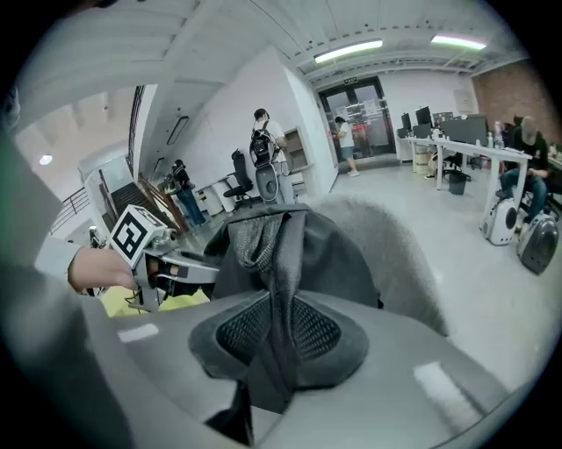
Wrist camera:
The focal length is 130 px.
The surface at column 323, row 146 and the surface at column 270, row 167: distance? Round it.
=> ~1.5 m
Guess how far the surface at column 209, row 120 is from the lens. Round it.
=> ~2.2 m
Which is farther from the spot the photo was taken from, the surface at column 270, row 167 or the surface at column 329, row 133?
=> The surface at column 329, row 133
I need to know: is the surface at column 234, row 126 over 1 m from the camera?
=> Yes
